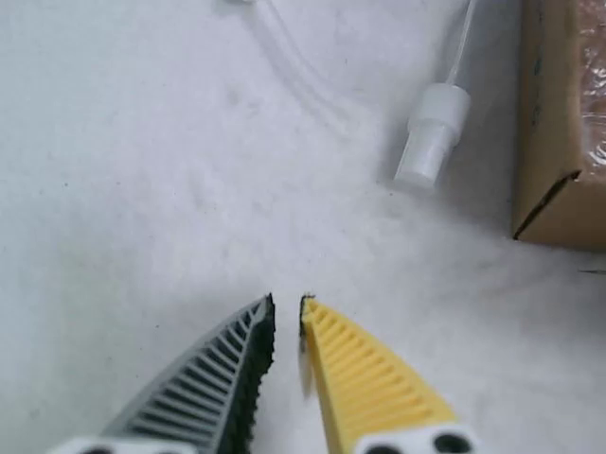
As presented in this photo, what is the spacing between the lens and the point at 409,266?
0.579 feet

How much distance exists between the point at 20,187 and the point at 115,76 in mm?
75

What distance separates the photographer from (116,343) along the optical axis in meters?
0.176

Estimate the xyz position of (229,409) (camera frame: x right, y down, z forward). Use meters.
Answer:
(-0.015, 0.036, 0.085)

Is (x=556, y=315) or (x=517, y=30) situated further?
(x=517, y=30)

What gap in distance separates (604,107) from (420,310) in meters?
0.092

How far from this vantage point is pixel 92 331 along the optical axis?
0.179 m

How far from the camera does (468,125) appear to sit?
20.0 centimetres

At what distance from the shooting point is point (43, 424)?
16.6 cm

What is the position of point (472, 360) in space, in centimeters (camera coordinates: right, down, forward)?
(6.3, 5.0, 16.1)

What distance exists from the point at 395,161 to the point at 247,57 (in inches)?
3.91

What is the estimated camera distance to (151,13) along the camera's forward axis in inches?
9.65

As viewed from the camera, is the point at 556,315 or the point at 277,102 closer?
the point at 556,315

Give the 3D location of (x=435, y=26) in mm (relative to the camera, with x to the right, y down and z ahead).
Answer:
(68, -105, 224)

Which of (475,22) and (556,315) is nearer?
(556,315)

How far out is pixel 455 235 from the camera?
180 millimetres

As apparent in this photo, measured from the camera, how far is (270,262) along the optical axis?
18.3cm

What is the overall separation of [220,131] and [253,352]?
5.27 inches

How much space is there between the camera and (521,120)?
189 millimetres

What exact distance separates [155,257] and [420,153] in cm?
12.3

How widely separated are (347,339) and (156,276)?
10.4 centimetres
